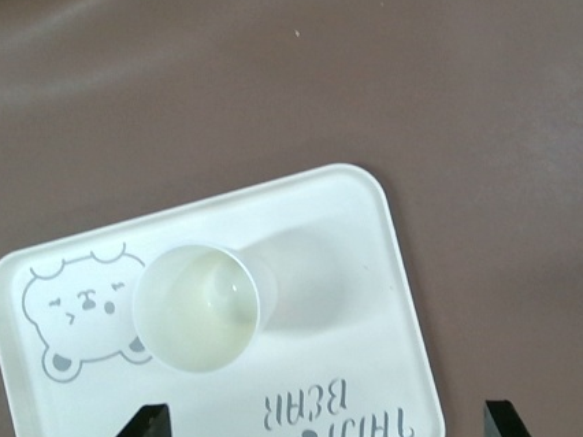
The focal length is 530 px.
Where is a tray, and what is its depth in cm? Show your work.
Position in the image: (371, 244)
Edge pixels: (9, 411), (415, 310)
Apparent size = √((415 - 9)² + (411 - 310)²) = 418 px
True size ≈ 31.6 cm
Depth = focal length · true size / apparent size = 530 · 31.6 / 418 = 40.1 cm
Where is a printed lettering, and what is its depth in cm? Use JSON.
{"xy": [337, 396], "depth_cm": 37.7}
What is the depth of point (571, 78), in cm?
37.0
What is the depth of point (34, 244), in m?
0.406
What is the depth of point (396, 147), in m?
0.380
